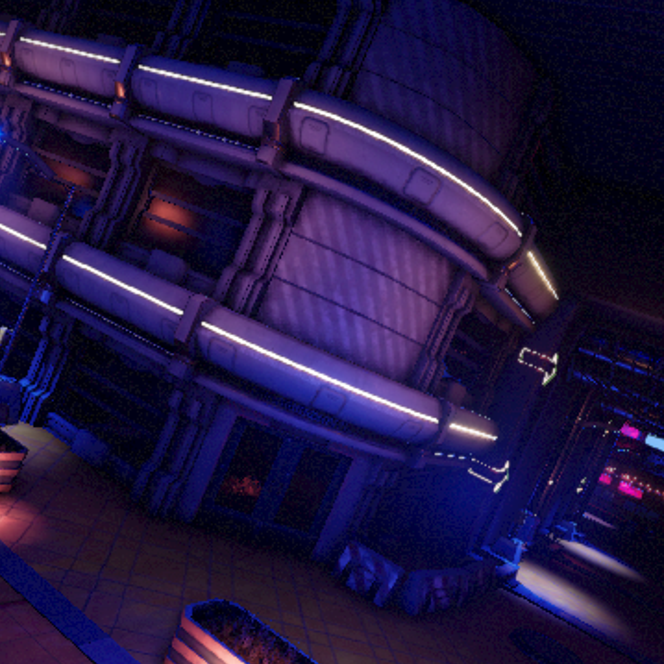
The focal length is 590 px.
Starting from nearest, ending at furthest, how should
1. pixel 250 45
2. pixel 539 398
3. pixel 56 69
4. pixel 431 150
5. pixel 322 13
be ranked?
pixel 431 150 < pixel 322 13 < pixel 250 45 < pixel 56 69 < pixel 539 398

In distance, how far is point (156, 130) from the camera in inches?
596

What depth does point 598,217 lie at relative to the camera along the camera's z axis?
57.9ft

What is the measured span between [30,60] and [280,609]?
15.5m

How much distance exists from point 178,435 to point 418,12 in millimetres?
10280

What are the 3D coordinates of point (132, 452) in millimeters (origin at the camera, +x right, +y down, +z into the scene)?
(-4604, 2942, 14578)

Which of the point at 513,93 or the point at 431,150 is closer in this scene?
the point at 431,150

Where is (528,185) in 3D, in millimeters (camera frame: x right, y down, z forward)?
(5377, -3872, 16049)

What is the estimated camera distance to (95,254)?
49.1 feet

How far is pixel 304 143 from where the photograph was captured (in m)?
12.6

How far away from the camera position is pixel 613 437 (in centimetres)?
4169

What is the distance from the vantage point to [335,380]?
12023mm

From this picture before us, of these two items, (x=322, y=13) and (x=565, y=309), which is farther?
(x=565, y=309)

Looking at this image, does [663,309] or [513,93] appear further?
[663,309]

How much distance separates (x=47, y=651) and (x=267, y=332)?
6.55 m

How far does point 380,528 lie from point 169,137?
1108cm

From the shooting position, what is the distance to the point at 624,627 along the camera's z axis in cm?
1771

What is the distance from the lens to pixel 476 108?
1318 centimetres

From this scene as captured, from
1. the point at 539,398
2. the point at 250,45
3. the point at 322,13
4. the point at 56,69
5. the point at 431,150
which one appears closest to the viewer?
the point at 431,150

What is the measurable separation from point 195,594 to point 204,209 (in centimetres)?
881

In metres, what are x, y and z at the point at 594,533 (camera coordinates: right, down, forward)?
(18.26, 14.00, 37.46)

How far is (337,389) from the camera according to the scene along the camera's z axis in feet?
39.3

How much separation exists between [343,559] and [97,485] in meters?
5.62
